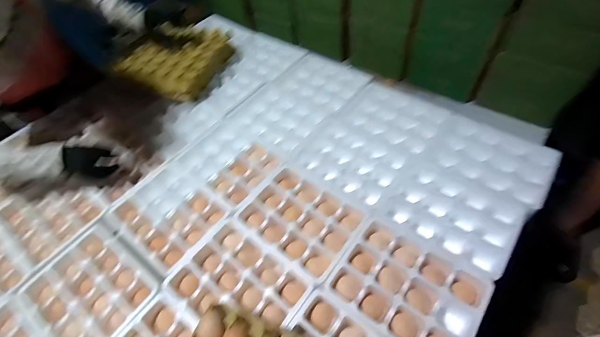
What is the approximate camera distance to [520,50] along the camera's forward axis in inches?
29.67

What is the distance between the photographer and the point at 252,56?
3.446 ft

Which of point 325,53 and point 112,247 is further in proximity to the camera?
point 325,53

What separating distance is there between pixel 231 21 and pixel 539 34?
37.15 inches

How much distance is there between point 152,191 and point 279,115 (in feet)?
1.278

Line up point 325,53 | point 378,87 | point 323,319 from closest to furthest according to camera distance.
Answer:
point 323,319 → point 378,87 → point 325,53

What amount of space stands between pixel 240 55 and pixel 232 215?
618 millimetres

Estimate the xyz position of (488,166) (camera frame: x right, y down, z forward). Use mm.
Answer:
(430, -4, 697)

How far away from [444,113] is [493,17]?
240 millimetres

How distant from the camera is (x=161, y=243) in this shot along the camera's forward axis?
667mm

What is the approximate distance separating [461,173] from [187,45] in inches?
33.90

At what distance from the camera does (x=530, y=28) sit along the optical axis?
0.708 m

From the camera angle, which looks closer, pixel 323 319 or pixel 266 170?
pixel 323 319

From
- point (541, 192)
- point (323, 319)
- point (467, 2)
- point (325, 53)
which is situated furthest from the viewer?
point (325, 53)

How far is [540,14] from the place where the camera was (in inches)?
26.67

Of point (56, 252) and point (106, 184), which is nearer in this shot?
point (56, 252)

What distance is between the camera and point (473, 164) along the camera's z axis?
0.704 m

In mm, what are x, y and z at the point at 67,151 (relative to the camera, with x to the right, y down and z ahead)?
(-535, -38, 700)

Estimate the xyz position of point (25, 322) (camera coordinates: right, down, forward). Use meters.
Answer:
(-0.521, 0.294, 0.580)

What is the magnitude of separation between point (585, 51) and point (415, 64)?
38.1cm

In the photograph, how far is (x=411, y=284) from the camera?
586mm

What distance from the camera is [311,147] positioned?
31.50 inches

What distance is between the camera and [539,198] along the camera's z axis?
2.078ft
